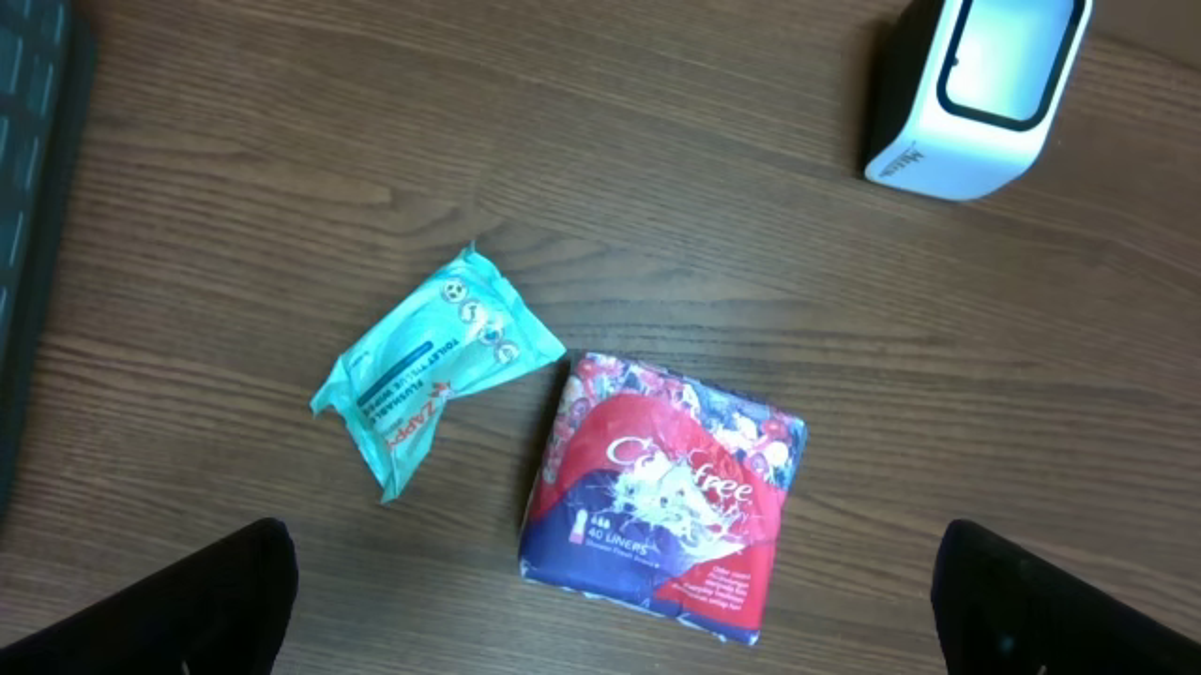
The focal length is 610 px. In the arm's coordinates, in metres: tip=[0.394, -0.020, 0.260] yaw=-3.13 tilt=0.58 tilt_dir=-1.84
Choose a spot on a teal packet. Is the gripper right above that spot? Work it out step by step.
Teal packet: pixel (460, 338)
Spot straight below the gripper: (515, 444)
Error right in the picture ≈ -0.031 m
Error up in the picture ≈ 0.058 m
Picture right, in the arm's axes = (cos(yaw), sin(yaw)) = (cos(-3.13), sin(-3.13)) = (-1.000, -0.012)
Picture up, in the arm's axes = (-sin(yaw), cos(yaw)) = (0.012, -1.000)
Move = error right × picture right + error up × picture up = -0.031 × (-1.000, -0.012) + 0.058 × (0.012, -1.000) = (0.032, -0.058) m
New position = tip + move = (0.394, -0.020) + (0.032, -0.058) = (0.426, -0.078) m
Length of the move = √(0.032² + (-0.058)²) = 0.066 m
Lined up (within 0.02 m)? 0.066 ≥ 0.02, so no
